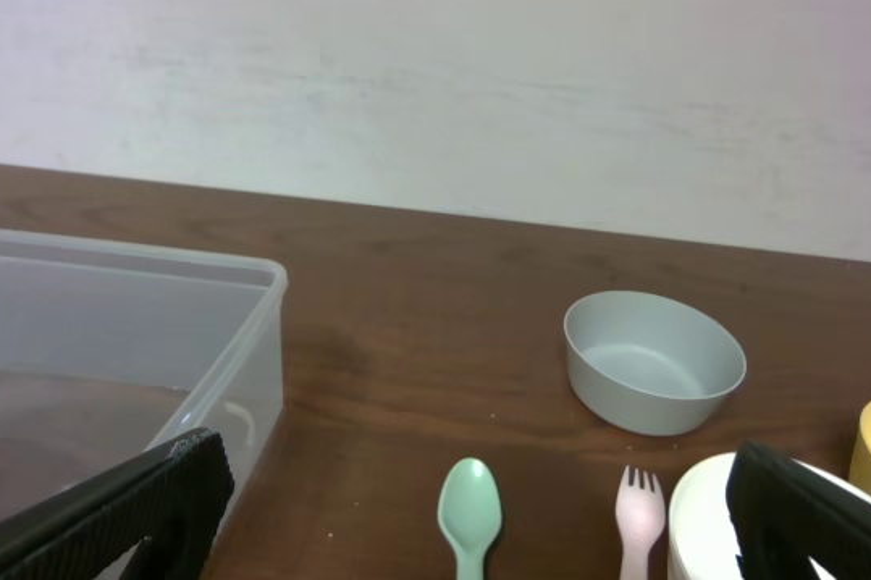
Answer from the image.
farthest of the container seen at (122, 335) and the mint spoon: container
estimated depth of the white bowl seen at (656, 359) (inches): 16
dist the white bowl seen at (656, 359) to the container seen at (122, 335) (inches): 14
